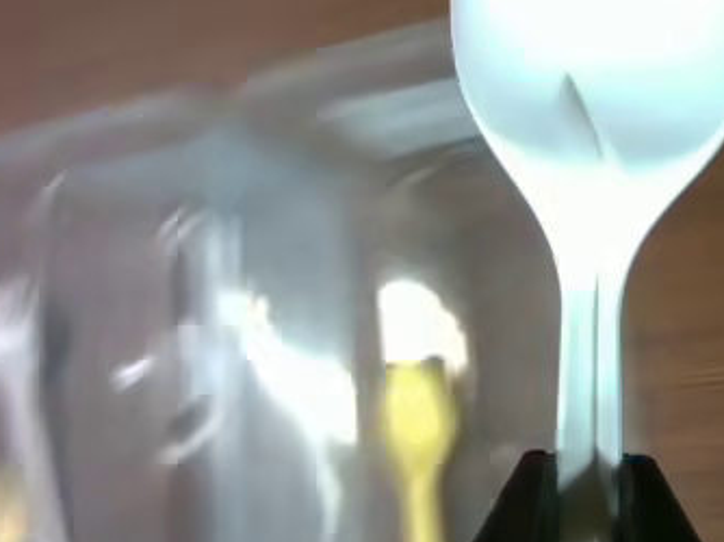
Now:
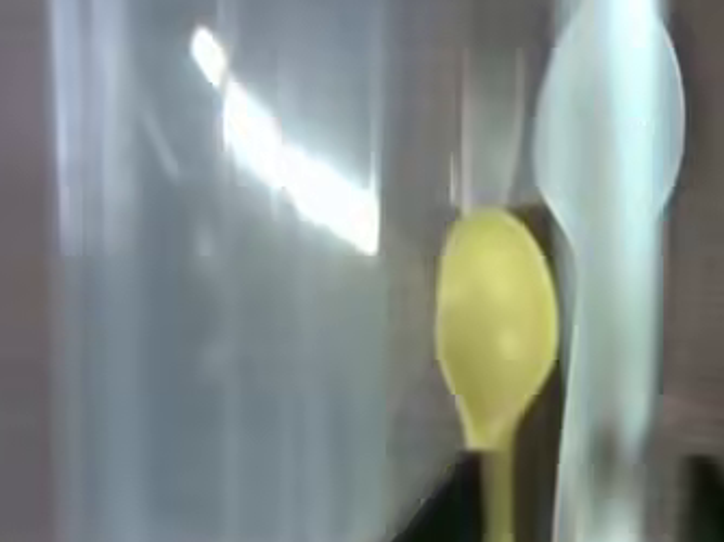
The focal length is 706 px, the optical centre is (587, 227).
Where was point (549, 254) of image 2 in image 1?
[434, 375]
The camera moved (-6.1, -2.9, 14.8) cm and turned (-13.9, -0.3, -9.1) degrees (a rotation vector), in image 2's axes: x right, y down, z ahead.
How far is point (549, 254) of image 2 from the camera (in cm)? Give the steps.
In image 1: (434, 375)
Lens distortion: small
With the camera's turn undone = (434, 375) rotated by (13.9, 0.3, 9.1) degrees = (433, 177)
Shift in x = 433 - 549 = -116 px
Pixels from centre = 433 - 587 = -154 px
Depth = (focal length * move right - pixels from centre * move ahead) / shift = (706 * (-6.1) - (-154) * 14.8) / (-116) = (-4306.6 - (-2279.2)) / (-116) = -2027.4 / (-116) = 17.5 cm
